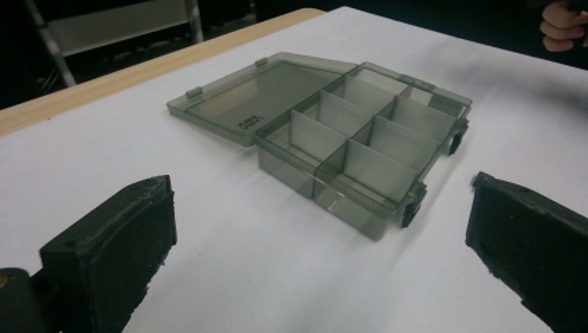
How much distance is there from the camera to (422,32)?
0.562m

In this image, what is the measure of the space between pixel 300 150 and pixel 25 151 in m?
0.263

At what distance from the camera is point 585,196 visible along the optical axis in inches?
11.06

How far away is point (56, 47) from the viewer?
1281 mm

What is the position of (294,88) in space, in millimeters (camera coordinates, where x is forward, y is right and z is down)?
(387, 1, -101)

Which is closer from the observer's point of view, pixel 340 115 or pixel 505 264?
pixel 505 264

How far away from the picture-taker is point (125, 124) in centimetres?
32.2

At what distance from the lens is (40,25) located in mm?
1220

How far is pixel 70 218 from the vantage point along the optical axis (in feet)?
0.772

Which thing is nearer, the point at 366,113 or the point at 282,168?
the point at 282,168

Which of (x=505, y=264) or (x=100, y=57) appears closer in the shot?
(x=505, y=264)

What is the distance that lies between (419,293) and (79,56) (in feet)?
6.393

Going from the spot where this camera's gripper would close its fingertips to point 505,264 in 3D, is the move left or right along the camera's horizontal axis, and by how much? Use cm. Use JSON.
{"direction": "right", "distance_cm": 4.4}

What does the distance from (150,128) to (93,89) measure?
143 mm

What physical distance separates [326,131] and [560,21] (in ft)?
0.989

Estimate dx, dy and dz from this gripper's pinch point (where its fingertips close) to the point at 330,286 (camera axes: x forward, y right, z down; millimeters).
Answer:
(94, 16, 75)

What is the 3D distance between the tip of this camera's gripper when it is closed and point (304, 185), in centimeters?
14.1

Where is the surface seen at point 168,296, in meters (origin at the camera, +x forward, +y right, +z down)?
(0.197, -0.083, 0.085)

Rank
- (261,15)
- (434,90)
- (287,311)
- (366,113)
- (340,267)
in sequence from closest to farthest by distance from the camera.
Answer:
(287,311)
(340,267)
(366,113)
(434,90)
(261,15)

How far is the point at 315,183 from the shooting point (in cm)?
23.9

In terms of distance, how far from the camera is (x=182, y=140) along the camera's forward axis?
0.306 meters

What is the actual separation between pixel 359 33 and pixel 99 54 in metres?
1.789

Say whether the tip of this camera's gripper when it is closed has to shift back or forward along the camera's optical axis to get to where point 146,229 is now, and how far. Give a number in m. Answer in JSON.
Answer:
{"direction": "back", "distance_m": 0.045}

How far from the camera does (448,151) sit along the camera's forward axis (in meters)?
0.317

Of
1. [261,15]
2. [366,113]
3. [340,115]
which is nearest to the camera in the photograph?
[366,113]

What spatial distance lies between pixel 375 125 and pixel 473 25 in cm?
54.6

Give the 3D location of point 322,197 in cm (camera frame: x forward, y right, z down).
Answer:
(24.6, 2.3, 2.5)
